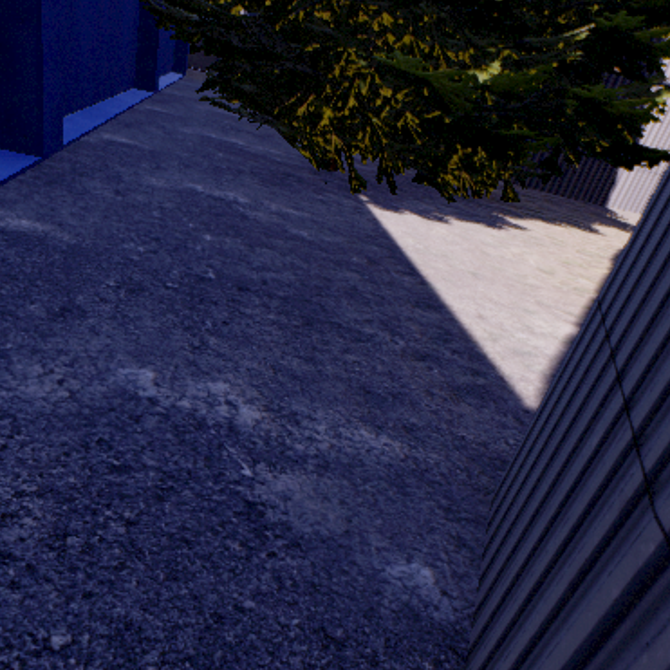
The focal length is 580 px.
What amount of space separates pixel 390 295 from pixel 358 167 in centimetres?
760

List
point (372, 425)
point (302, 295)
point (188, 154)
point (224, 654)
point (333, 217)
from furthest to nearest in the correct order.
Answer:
1. point (188, 154)
2. point (333, 217)
3. point (302, 295)
4. point (372, 425)
5. point (224, 654)

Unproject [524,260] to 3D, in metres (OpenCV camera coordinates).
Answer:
(2.33, -0.85, 7.80)

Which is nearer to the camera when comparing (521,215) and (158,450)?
(158,450)

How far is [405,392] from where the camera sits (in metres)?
3.46

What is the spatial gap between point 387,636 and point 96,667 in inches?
35.7

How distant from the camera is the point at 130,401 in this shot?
2.61 metres

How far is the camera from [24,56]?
19.5 ft

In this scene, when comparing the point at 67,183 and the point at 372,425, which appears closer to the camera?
the point at 372,425

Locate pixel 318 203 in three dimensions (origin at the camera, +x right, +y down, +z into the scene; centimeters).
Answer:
(-26, -165, 796)

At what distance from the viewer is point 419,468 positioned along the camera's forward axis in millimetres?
2751

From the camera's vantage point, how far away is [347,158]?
9223mm

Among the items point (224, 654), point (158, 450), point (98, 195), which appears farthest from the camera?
point (98, 195)

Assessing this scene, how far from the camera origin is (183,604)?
5.45ft

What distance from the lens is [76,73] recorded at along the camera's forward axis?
370 inches

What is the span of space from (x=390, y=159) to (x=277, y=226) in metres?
4.31

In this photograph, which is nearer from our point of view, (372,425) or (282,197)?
(372,425)

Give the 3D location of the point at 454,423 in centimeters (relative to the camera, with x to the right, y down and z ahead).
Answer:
(65, 51, 327)

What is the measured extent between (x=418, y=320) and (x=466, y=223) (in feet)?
16.5

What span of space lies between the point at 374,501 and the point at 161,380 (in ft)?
4.06

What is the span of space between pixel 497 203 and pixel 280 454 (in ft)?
34.9

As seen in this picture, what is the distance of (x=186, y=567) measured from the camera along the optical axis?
1.80 meters

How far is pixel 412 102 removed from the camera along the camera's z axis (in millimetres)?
8723
